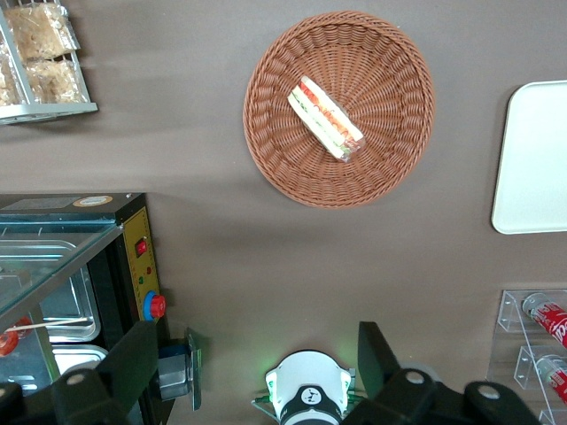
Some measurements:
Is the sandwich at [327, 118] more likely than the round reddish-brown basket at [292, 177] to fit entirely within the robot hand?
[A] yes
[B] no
A
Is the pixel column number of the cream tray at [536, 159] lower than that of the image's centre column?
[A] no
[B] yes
A
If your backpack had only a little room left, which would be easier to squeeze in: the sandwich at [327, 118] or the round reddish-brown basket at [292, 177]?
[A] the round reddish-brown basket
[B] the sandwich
B
